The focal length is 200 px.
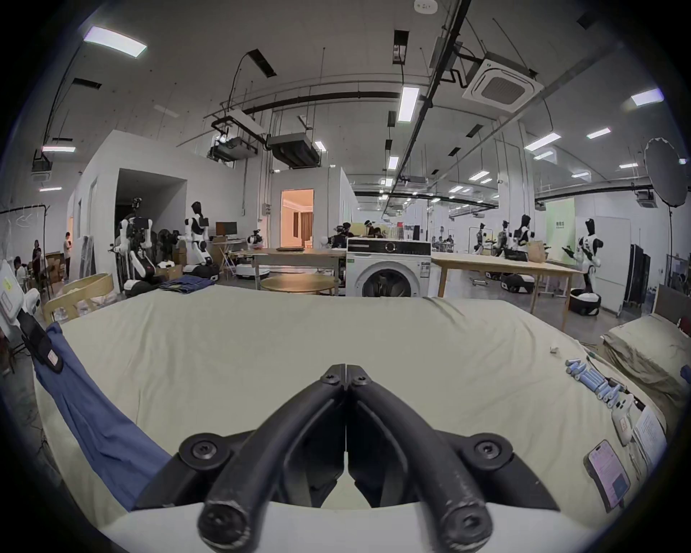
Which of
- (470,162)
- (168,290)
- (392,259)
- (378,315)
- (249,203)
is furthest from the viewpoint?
(470,162)

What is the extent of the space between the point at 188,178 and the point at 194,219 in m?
1.828

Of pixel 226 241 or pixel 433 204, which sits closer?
pixel 226 241

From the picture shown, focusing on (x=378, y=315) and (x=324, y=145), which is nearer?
(x=378, y=315)

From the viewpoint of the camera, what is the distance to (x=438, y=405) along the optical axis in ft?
0.969

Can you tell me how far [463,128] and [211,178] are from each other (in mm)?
8550

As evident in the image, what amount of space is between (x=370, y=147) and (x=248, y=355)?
30.532 ft

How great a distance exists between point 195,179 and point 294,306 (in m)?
5.322

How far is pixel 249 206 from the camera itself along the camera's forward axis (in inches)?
219.86

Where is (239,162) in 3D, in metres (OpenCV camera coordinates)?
(-3.360, -3.625, 5.280)

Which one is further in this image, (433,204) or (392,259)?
(433,204)

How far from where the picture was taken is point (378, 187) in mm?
8149

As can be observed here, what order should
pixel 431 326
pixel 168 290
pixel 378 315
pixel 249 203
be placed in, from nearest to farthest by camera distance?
1. pixel 431 326
2. pixel 378 315
3. pixel 168 290
4. pixel 249 203

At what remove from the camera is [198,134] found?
4.136 metres

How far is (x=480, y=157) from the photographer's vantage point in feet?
18.934

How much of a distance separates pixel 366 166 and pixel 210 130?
6.200 m

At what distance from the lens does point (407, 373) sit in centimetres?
39.7

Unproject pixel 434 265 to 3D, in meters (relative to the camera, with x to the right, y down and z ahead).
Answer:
(0.637, -0.082, 1.380)

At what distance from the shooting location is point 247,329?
56.9 centimetres

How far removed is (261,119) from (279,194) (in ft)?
8.485

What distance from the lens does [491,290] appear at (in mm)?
3414

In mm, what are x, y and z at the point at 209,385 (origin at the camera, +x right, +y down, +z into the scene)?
(-267, 215, 309)

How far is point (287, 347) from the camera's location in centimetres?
49.1
